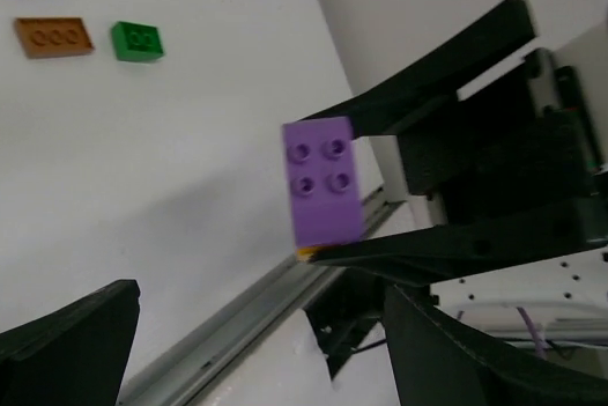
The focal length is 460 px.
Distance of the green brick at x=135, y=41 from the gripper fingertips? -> Around 0.412 m, I'd say.
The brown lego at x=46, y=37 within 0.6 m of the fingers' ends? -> Yes
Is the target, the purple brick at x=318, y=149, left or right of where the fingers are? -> The purple brick at x=318, y=149? right.
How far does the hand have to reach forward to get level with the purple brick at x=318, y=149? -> 0.083 m in the pointing direction.
